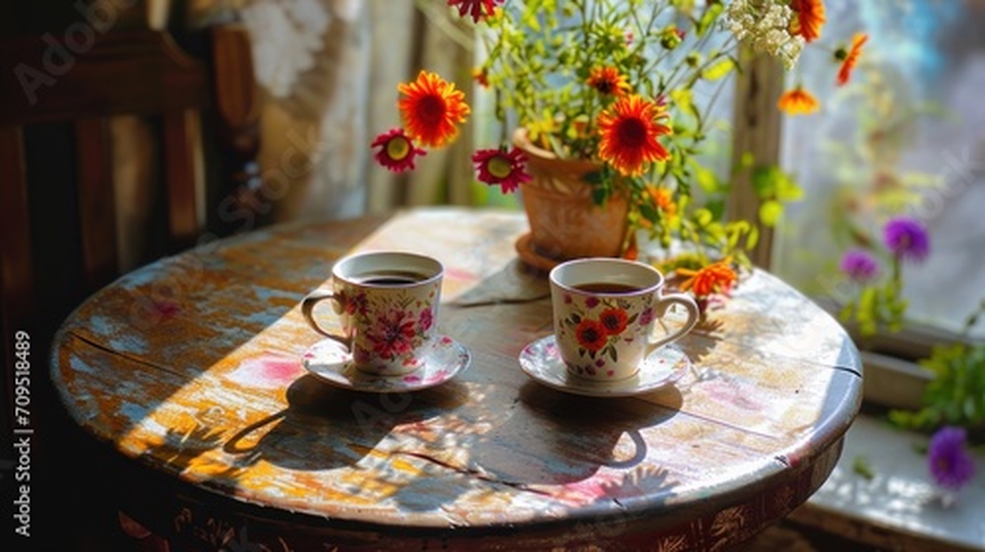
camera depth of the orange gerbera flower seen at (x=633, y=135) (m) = 1.6
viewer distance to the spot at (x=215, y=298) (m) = 1.8
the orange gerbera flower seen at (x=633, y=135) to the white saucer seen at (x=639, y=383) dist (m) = 0.2
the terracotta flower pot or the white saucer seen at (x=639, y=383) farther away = terracotta flower pot
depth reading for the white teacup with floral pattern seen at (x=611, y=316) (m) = 1.5
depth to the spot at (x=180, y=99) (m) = 2.1
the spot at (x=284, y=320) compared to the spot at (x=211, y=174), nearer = spot at (x=284, y=320)
